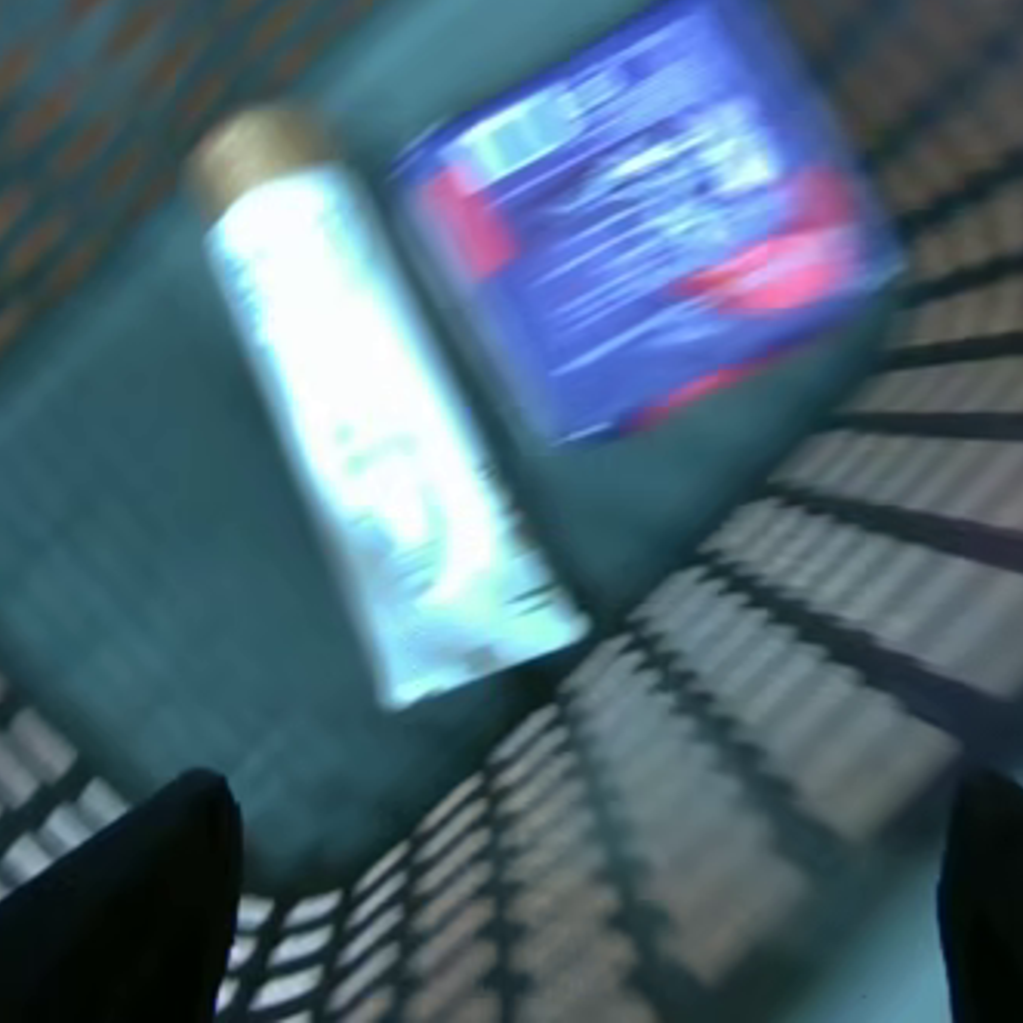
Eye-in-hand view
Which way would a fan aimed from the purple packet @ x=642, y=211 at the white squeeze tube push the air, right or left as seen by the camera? Left
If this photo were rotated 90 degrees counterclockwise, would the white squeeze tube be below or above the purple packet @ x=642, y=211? Below
